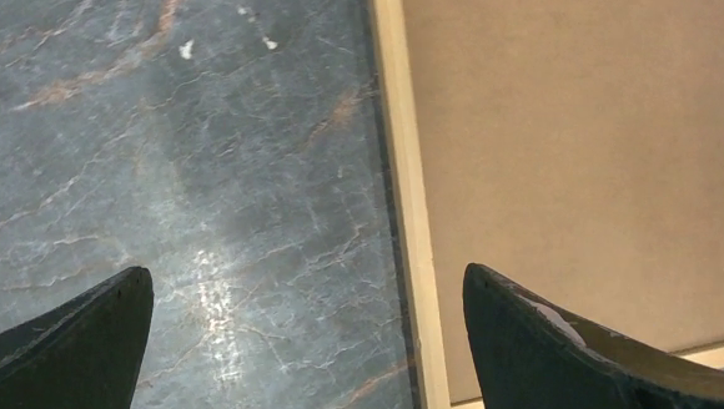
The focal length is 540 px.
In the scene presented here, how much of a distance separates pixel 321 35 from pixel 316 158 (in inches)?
2.82

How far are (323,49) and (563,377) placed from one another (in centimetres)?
25.8

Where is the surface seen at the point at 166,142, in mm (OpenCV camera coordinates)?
(-113, -36, 302)

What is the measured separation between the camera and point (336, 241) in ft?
1.090

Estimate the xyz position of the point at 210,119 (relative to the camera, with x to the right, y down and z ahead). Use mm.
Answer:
(-88, -49, 306)

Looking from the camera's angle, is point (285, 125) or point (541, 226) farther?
point (541, 226)

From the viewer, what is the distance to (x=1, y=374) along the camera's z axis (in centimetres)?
7.3

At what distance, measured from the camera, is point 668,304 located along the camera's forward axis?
1.258 feet

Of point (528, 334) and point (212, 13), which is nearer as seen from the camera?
point (528, 334)

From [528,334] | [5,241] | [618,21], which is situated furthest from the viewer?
[618,21]

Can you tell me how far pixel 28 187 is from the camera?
11.37 inches

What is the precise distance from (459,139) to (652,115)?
0.423ft

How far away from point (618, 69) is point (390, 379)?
0.799ft

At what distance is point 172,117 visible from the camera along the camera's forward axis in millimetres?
301

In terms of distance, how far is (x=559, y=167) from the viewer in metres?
0.351

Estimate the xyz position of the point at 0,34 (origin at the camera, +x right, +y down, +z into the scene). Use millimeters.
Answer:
(-197, -93, 275)

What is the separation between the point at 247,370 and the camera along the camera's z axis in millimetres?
332

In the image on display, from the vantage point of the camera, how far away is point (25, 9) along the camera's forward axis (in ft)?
0.906

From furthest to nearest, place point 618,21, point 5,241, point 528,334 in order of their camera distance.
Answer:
point 618,21, point 5,241, point 528,334

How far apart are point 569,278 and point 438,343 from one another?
97 millimetres

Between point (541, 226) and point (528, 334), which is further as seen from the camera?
point (541, 226)

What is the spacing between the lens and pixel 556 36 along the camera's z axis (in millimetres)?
339

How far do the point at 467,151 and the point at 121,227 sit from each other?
0.211 m
